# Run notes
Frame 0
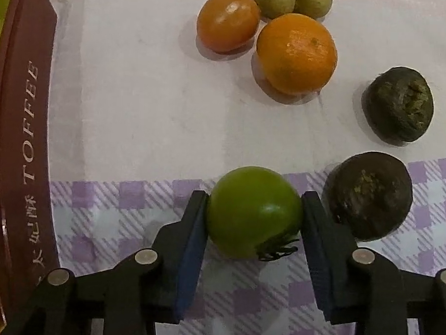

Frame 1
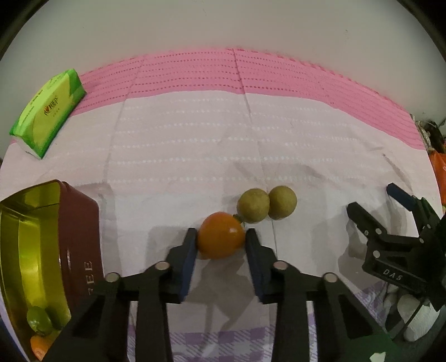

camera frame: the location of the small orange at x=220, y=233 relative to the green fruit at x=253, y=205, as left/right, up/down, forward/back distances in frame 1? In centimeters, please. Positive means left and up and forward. (2.3, -1.6, -1.7)
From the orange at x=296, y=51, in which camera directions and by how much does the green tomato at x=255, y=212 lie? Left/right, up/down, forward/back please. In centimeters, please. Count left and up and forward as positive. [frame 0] (1.9, -6.3, -3.6)
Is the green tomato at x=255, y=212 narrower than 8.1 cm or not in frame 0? yes
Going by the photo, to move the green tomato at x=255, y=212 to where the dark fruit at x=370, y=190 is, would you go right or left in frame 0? right
